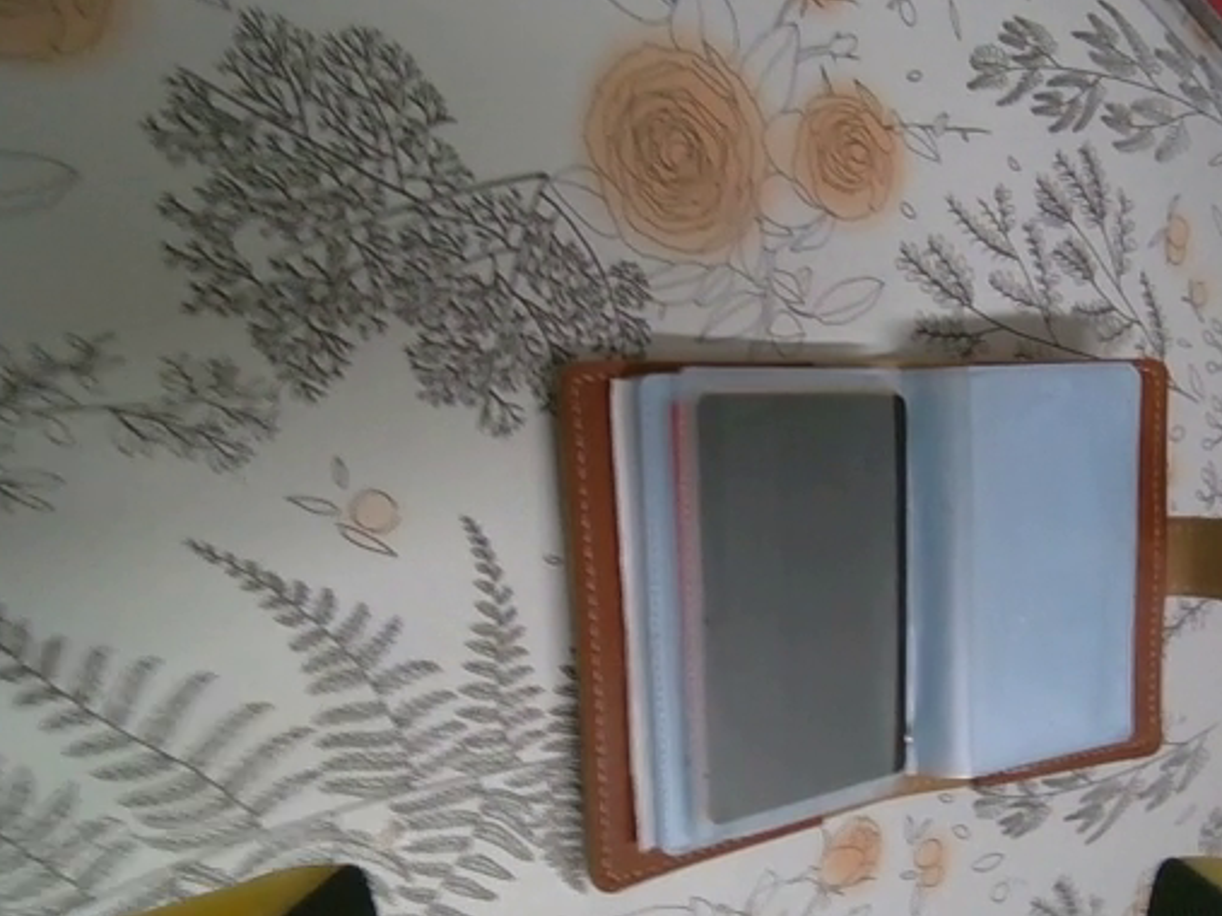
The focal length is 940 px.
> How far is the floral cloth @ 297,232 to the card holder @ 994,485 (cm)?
The distance is about 14.7 centimetres.
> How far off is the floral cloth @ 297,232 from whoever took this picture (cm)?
The depth is 15.0 centimetres.
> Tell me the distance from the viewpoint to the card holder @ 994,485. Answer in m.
I'd estimate 0.213 metres.
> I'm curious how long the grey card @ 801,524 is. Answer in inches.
Around 3.4 inches, longest side.
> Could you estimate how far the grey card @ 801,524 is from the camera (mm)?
Looks like 193 millimetres.
